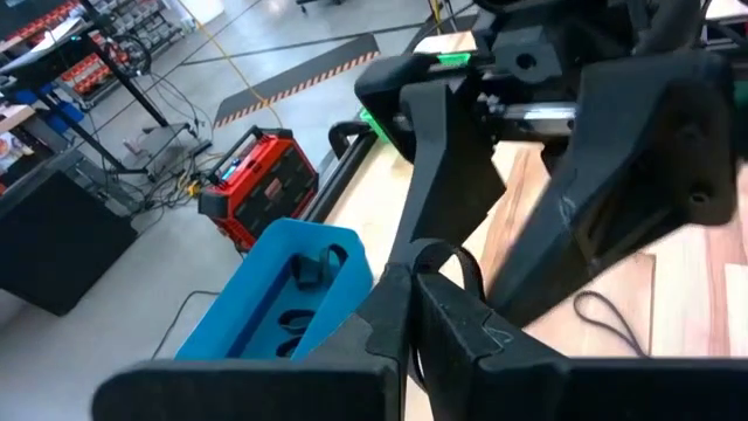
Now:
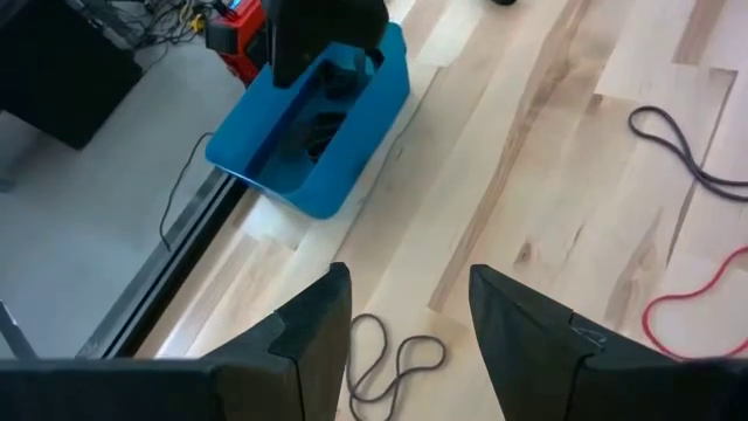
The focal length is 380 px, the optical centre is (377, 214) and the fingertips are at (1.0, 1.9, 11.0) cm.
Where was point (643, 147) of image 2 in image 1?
[592, 334]
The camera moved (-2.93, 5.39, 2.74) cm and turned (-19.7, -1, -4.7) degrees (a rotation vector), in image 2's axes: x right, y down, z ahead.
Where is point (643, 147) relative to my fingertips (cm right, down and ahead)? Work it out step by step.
In image 1: (592, 334)
Lens distortion: small
Corrected for the turn = (592, 334) rotated by (19.7, 1, 4.7) degrees = (584, 217)
Shift in y = 217 - 147 = 70 px
Pixels from centre = 217 - 214 = 3 px
Depth = (focal length * move down - pixels from centre * move ahead) / shift = (380 * 5.39 - 3 * 2.74) / 70 = (2048.2 - 8.22) / 70 = 2039.98 / 70 = 29.1 cm
Right of the camera: about 20.6 cm
Down from the camera: about -5.1 cm
From the fingertips = (right, down, depth) - fingertips = (20.6, -5.1, 29.1) - (1.0, 1.9, 11.0) = (19.6, -7.0, 18.1) cm
Between the fingers? no
